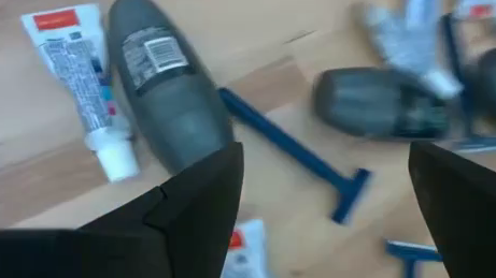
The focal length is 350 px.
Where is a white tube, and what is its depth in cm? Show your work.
Pixel: (64, 30)
Endpoints: (58, 9), (99, 161)
Apparent size = sqrt((99 - 58)^2 + (161 - 9)^2) = 157 px
Actual size ≈ 8.8 cm
Depth = focal length * actual size / apparent size = 350 * 8.8 / 157 = 19.6 cm
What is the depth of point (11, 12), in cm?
19.3
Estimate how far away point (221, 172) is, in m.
0.082
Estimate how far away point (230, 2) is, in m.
0.236
